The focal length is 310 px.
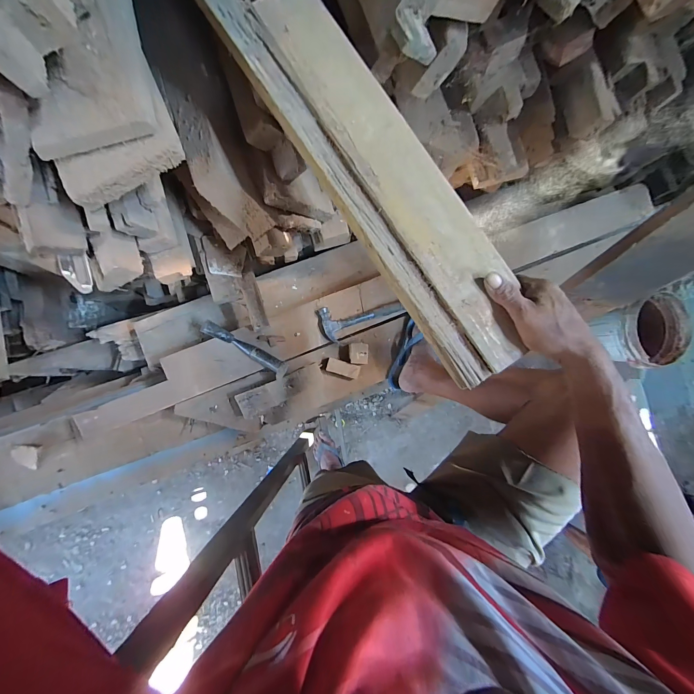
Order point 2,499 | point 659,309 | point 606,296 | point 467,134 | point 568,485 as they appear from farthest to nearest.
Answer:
point 659,309, point 2,499, point 467,134, point 606,296, point 568,485

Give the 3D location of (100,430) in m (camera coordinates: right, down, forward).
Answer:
(-0.606, 0.204, 0.754)

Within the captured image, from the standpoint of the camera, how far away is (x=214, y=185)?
550 mm

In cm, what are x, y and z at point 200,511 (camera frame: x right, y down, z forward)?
(-93.4, 105.1, 196.0)

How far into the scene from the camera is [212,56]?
546mm

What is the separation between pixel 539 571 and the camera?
55.8 centimetres

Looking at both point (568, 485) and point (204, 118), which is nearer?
point (568, 485)

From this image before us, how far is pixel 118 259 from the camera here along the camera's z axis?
1.928ft

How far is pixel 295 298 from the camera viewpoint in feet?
2.999

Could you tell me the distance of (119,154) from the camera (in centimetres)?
44.0

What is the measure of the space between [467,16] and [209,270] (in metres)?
0.647

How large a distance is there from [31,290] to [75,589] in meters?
2.064

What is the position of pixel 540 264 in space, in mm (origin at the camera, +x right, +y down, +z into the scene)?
(633, -271, 1007)

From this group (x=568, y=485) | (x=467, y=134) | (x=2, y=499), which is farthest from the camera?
(x=2, y=499)

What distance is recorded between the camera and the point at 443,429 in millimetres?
2251

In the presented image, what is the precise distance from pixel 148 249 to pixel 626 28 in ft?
3.936

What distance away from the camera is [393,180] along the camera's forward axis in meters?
0.384

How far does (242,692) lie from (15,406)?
219.8cm

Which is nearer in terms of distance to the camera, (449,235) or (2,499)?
(449,235)

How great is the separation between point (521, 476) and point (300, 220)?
614 millimetres

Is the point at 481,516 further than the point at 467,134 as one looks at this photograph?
No

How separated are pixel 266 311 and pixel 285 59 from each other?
0.580 metres

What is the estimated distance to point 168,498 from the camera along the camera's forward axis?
1.971 metres
